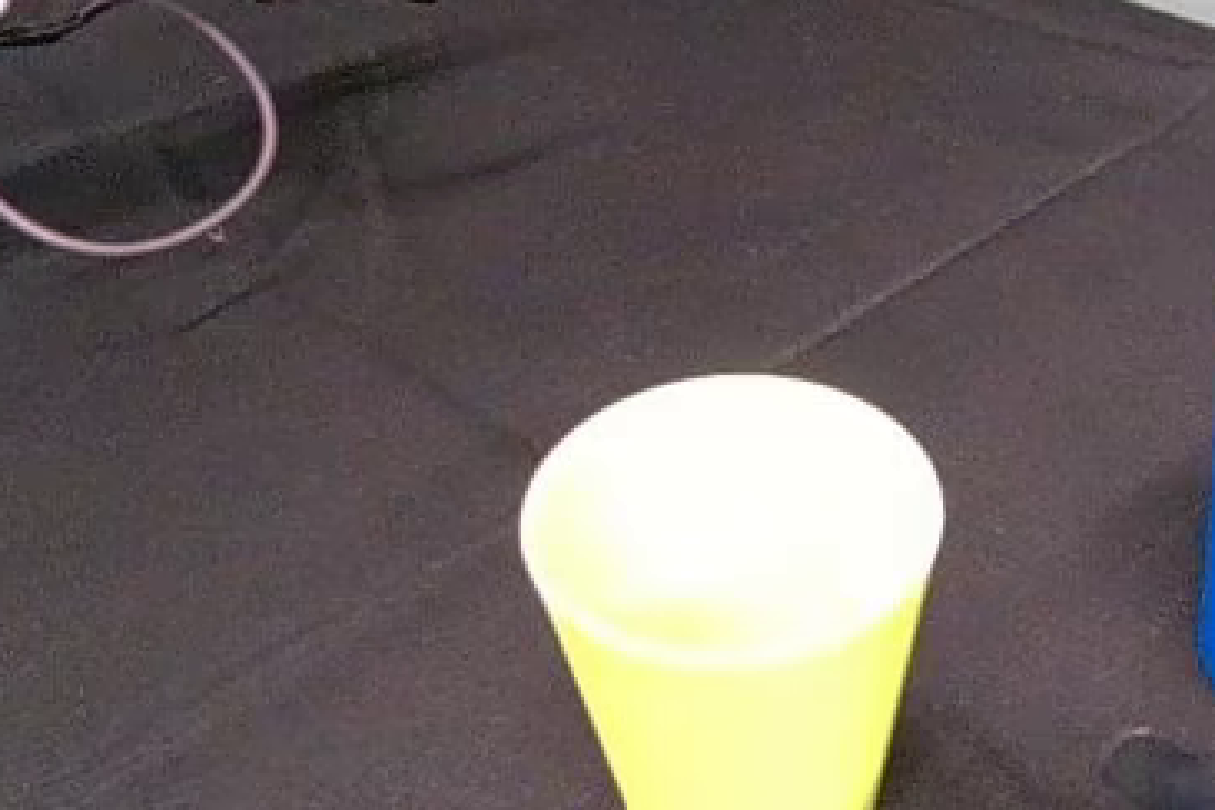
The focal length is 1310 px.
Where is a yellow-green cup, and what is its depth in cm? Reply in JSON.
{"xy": [728, 536], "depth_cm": 23.3}
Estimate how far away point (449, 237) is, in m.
0.422
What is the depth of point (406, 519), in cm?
32.1
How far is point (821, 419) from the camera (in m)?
0.217
